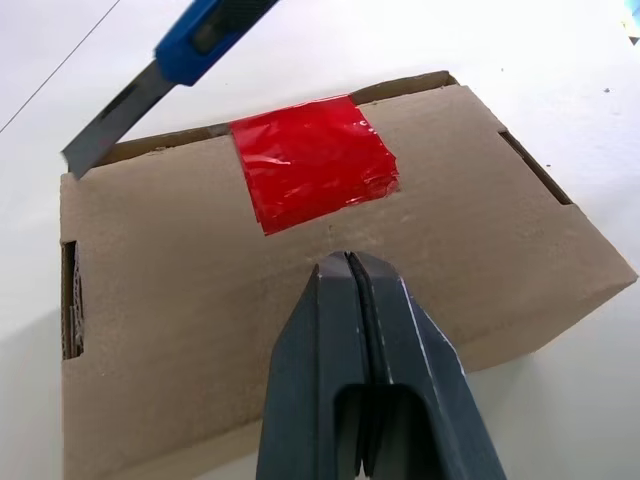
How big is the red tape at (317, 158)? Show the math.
Real span ~ 4.5 cm
Edges: (246, 179), (380, 140)
Apparent span = sqrt((380 - 246)**2 + (179 - 140)**2) = 140 px
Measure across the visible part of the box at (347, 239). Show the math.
Real span ~ 14.4 cm
Edges: (63, 345), (542, 168)
Apparent span = sqrt((542 - 63)**2 + (345 - 168)**2) = 511 px
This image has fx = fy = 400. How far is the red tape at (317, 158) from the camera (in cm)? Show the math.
Distance from the camera = focal length * real span / apparent span = 400 * 4.5 / 140 = 12.9 cm
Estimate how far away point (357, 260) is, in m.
0.09
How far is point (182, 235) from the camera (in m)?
0.11
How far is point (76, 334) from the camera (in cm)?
9.6
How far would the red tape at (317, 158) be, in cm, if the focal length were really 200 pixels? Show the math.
Distance from the camera = focal length * real span / apparent span = 200 * 4.5 / 140 = 6.4 cm
